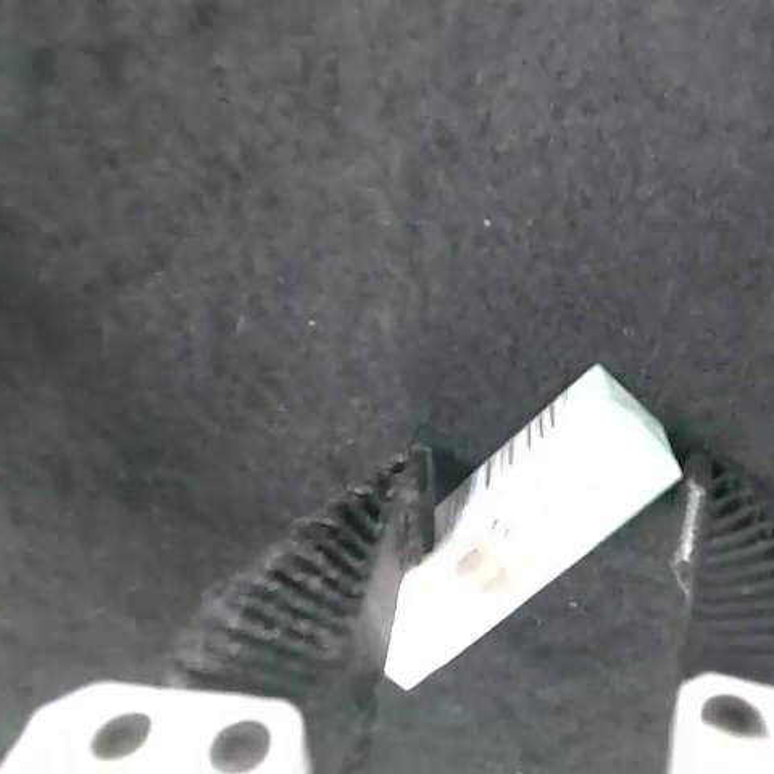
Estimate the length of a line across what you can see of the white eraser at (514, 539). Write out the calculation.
Physical size: about 2.2 cm
Opposite edges: (464, 482), (551, 581)
Apparent size = sqrt((551 - 464)^2 + (581 - 482)^2) = 132 px
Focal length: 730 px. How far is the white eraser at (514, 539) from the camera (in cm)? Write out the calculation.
Depth = focal length * physical size / apparent size = 730 * 2.2 / 132 = 12.2 cm
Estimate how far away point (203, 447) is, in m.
0.129
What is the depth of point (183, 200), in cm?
11.3
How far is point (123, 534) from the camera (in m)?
0.137
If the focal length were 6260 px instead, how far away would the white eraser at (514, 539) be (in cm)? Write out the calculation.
Depth = focal length * physical size / apparent size = 6260 * 2.2 / 132 = 104.3 cm
